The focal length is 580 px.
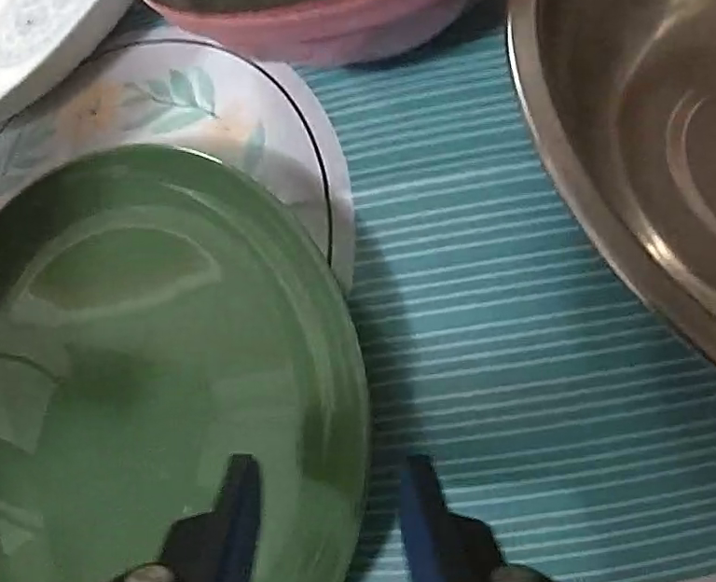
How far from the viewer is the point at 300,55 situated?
0.460ft

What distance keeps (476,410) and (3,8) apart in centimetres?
31.7

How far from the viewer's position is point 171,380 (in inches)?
6.21

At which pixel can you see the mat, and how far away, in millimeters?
[513, 408], 138 millimeters

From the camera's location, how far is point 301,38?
129 millimetres

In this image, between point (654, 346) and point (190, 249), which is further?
point (190, 249)

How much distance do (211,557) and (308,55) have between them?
4.72 inches

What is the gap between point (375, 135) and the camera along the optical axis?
16.6 centimetres

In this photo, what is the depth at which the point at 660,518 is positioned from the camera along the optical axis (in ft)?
0.396

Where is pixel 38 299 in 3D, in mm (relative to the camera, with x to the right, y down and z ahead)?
(-110, 2, 175)

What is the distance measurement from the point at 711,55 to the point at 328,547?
175 millimetres

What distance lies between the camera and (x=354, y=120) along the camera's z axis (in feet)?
0.555

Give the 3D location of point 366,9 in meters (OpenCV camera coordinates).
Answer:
(0.003, -0.064, 0.119)

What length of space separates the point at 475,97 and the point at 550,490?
112 millimetres

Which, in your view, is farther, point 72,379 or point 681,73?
point 72,379

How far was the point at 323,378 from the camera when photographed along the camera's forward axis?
141 millimetres

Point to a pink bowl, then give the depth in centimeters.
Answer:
[346, 6], 11.7 centimeters

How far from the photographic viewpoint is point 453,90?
0.538ft

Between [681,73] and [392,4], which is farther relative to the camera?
[681,73]
